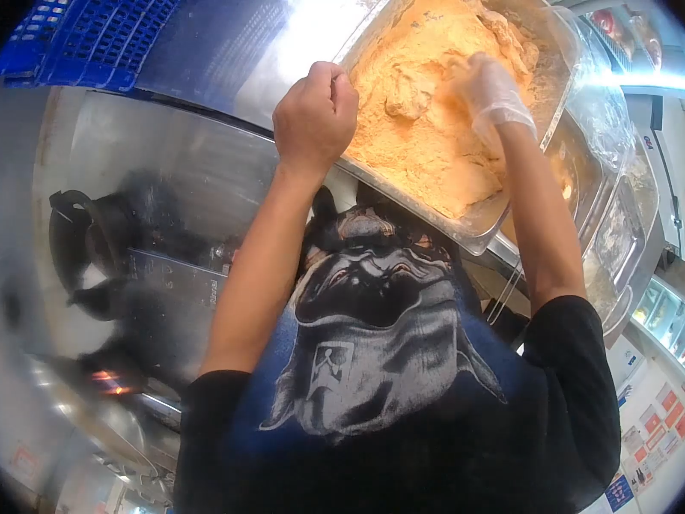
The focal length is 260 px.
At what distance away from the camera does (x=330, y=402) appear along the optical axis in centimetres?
11.8

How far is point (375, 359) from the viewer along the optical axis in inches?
5.38

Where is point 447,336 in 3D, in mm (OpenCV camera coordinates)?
(56, 42, 127)

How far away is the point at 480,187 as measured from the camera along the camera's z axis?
370 mm

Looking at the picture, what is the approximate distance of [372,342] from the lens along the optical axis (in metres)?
0.15

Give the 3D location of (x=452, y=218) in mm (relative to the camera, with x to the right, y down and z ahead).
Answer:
(184, -66, 409)

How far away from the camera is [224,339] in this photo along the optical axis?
0.26 m

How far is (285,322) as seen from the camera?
0.850ft

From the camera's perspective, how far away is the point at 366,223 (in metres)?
0.37

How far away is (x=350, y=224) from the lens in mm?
383

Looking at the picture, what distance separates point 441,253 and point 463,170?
140mm

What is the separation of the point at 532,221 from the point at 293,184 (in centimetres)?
29.3

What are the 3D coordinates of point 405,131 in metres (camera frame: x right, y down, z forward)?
(0.106, -0.213, 0.402)

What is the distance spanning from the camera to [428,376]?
10.2cm
